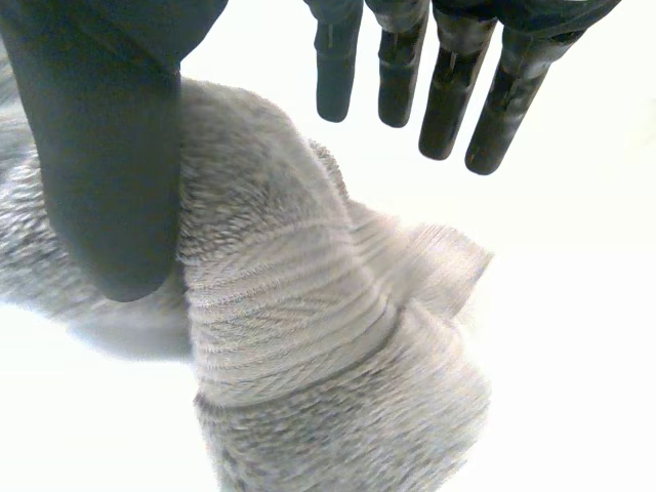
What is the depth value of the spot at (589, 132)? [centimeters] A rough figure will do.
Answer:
58cm
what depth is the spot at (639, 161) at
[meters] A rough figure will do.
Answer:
0.54m
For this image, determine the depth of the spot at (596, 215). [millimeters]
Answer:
490mm
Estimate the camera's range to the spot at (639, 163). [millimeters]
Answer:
545mm
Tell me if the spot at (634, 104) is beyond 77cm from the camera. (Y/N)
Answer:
N
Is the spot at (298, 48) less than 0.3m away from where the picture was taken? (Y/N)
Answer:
N
